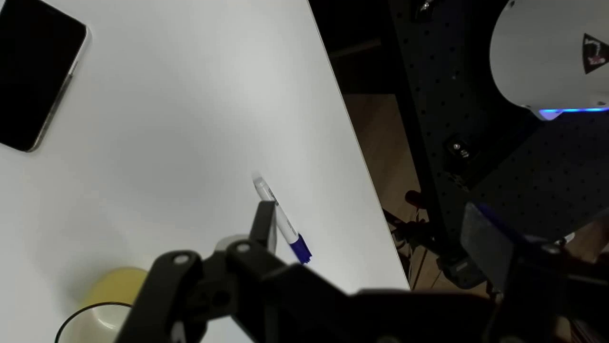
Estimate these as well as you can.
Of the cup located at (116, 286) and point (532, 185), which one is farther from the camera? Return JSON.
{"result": "point (532, 185)"}
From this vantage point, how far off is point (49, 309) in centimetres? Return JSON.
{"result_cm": 41.5}
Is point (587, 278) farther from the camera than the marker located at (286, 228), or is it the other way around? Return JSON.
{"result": "marker located at (286, 228)"}
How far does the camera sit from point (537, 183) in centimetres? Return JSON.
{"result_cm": 53.5}
